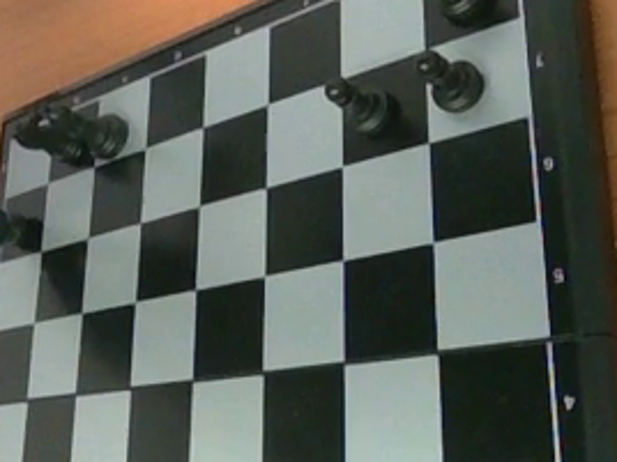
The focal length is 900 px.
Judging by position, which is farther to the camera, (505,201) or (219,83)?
(219,83)

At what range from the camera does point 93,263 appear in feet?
1.180

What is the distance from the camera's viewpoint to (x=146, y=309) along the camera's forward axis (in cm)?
33.3

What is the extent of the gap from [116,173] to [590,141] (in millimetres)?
194

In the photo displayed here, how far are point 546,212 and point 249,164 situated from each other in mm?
113

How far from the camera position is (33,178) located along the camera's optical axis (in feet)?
1.317

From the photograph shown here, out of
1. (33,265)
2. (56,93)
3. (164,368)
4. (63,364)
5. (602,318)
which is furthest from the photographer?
(56,93)

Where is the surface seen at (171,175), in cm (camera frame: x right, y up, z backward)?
(-5.3, 2.1, -34.3)

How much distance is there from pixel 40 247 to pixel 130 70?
86 millimetres

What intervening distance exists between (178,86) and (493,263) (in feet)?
0.523

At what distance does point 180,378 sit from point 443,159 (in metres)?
0.119

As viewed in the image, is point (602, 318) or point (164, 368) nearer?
point (602, 318)

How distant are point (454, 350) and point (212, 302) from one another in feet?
0.314

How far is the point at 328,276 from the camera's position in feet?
0.936

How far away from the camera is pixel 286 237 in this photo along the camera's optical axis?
0.300 metres

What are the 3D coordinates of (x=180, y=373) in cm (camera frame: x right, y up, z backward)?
(-4.5, -5.0, -31.4)

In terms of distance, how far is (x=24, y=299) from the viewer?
38.3 cm

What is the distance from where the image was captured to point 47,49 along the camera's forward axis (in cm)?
45.1

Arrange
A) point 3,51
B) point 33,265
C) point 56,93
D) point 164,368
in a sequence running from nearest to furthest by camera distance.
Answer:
point 164,368 < point 33,265 < point 56,93 < point 3,51

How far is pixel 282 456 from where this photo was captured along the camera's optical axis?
10.95 inches

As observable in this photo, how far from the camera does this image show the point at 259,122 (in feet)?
1.056

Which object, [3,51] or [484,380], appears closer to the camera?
[484,380]

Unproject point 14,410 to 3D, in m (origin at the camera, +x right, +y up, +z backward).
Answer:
(-0.122, -0.074, -0.366)
